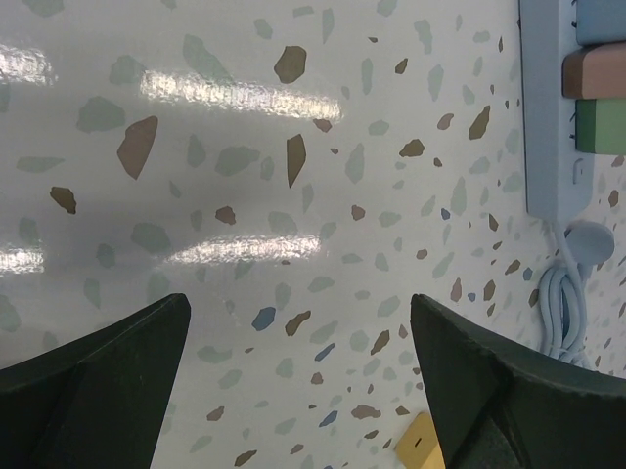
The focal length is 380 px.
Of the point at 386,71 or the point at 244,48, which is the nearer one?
the point at 244,48

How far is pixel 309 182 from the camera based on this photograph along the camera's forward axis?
20.6 cm

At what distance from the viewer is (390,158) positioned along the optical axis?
0.226 metres

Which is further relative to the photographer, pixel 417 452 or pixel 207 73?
pixel 417 452

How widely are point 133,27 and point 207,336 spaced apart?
0.147m

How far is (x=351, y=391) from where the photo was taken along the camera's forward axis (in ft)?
0.889

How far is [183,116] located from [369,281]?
0.484ft

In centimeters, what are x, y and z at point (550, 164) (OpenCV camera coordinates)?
(16.6, -5.2, 27.1)

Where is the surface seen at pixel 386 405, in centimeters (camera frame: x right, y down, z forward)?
(5.2, 13.1, 29.5)

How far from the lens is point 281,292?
0.714 ft

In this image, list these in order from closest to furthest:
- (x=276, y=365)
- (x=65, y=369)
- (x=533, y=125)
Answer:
(x=65, y=369) < (x=276, y=365) < (x=533, y=125)

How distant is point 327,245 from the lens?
223 millimetres

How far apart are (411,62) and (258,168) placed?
0.351 ft

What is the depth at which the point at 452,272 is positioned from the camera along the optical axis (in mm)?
285

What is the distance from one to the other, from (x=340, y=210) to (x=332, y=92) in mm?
64

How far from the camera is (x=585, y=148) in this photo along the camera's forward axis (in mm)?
259

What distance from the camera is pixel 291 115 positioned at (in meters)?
0.190
